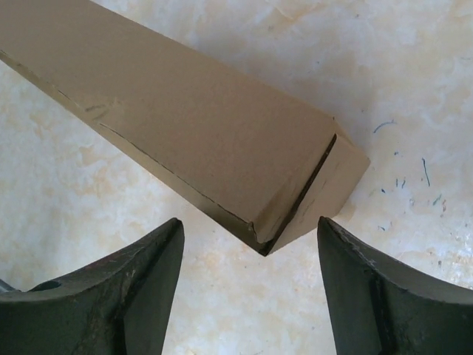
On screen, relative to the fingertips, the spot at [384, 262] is lower.
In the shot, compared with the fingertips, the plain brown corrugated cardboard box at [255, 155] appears higher.
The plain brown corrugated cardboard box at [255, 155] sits 1.6 inches from the gripper's fingertips.
